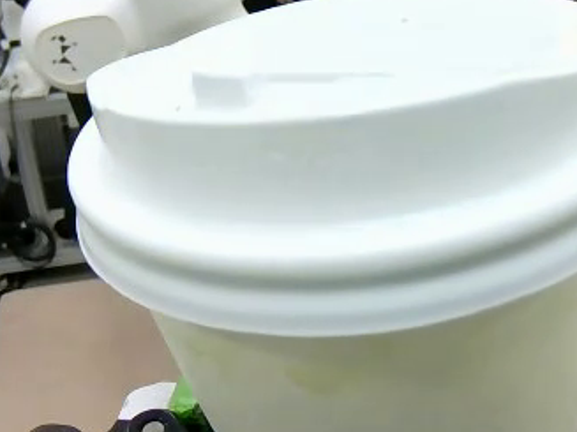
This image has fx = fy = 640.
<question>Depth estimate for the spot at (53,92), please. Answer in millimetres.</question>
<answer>2027 mm</answer>
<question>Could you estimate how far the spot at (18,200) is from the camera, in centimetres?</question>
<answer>232.3 cm</answer>
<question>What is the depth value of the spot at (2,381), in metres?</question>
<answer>0.755 m</answer>
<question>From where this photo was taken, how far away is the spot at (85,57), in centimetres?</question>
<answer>44.8 cm</answer>
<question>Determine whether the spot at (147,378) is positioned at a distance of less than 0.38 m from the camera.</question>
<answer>nope</answer>
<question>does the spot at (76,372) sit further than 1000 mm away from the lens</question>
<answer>nope</answer>
